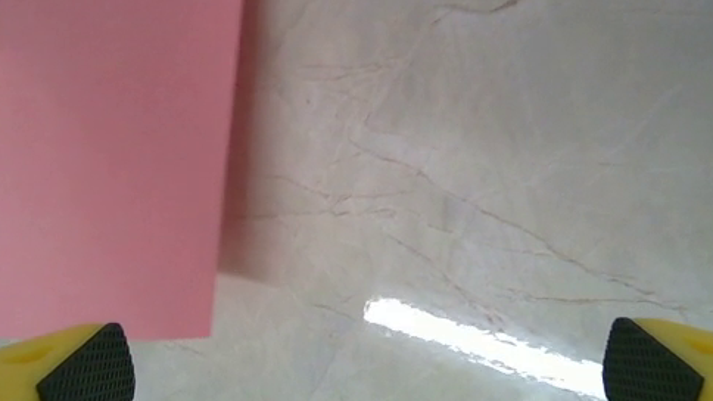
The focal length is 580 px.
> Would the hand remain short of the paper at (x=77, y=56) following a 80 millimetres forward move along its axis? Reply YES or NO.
YES
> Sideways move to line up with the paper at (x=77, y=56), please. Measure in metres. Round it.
0.09 metres to the left, roughly.
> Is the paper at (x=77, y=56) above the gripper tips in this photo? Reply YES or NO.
YES.
